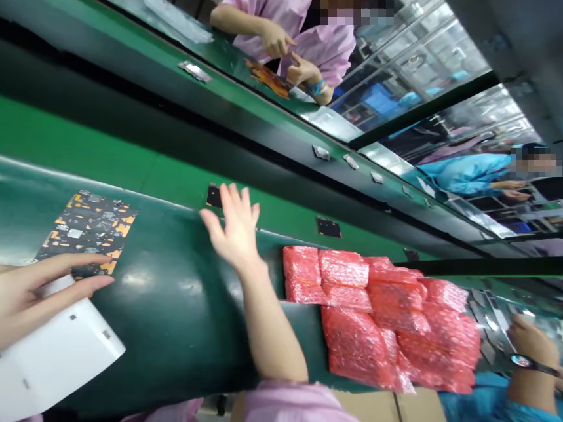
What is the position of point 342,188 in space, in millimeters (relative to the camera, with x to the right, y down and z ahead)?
(198, -105, 841)

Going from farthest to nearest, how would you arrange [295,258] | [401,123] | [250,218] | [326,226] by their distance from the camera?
1. [401,123]
2. [326,226]
3. [295,258]
4. [250,218]

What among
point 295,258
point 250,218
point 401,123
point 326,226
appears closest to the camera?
point 250,218

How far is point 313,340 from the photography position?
461 mm

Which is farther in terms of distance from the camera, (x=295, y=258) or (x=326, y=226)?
(x=326, y=226)

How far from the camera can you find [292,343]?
0.303 m

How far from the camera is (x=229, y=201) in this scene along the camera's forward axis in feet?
1.007

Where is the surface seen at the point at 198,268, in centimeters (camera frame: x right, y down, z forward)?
(-13.7, 13.1, 32.9)

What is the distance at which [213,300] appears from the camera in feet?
1.088

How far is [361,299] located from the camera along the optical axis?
0.482 meters

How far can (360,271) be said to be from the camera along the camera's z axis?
0.506 meters

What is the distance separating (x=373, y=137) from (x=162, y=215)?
3.278 feet

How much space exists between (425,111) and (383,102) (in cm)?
252.9

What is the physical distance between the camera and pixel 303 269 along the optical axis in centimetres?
44.6

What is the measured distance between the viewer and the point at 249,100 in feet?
2.247

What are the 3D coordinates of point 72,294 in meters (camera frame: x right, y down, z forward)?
(-0.155, 0.086, 0.118)

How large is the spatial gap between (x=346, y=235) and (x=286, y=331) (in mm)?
502

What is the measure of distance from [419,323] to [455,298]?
0.709 feet

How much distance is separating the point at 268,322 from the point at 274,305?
0.097ft

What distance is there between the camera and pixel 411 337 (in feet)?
1.639

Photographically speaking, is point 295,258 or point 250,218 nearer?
point 250,218

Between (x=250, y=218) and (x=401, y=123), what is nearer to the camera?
(x=250, y=218)

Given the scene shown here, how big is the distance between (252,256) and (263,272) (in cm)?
3.4
